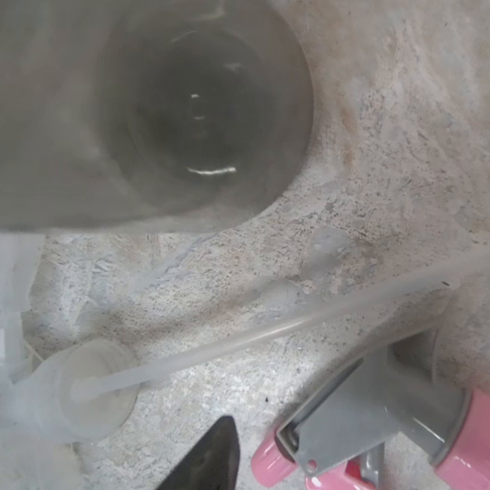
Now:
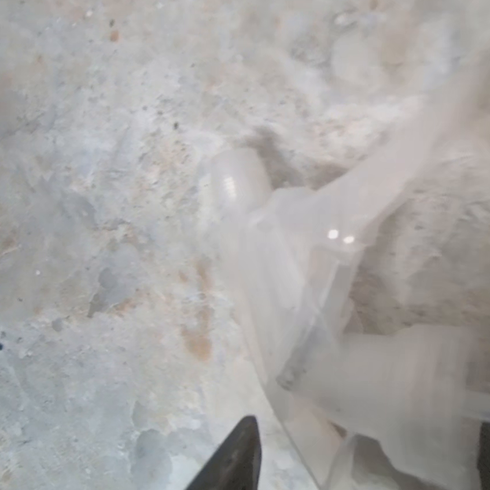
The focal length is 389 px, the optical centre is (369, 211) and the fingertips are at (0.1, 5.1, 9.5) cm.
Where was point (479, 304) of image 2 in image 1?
[122, 321]
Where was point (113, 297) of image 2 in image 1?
out of view
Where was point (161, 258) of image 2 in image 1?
out of view
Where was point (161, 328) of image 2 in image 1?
out of view
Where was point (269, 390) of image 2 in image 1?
out of view
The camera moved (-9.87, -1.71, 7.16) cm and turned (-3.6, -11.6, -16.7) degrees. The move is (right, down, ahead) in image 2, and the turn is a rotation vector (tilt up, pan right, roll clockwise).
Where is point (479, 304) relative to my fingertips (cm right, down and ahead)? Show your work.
In image 1: (122, 321)
Lens distortion: small
Corrected for the turn = (122, 321) rotated by (3.6, 11.6, 16.7) degrees = (207, 229)
Shift in x = 207 - 479 = -272 px
Pixels from centre = 207 - 369 = -162 px
Depth = (focal length * move right - pixels from centre * move ahead) / shift = (389 * (-9.87) - (-162) * 7.16) / (-272) = (-3839.43 - (-1159.92)) / (-272) = -2679.51 / (-272) = 9.9 cm
Right of the camera: about 2.8 cm
Down from the camera: about 2.2 cm
From the fingertips = (right, down, depth) - fingertips = (2.8, 2.2, 9.9) - (0.1, 5.1, 9.5) = (2.7, -2.9, 0.4) cm
Between the fingers? no
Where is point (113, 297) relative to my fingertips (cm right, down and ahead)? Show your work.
In image 1: out of view, so can't triangulate
Depth: about 13.1 cm
Right of the camera: about -8.6 cm
Down from the camera: about 2.6 cm
From the fingertips = (right, down, depth) - fingertips = (-8.6, 2.6, 13.1) - (0.1, 5.1, 9.5) = (-8.7, -2.5, 3.6) cm
Between the fingers? no
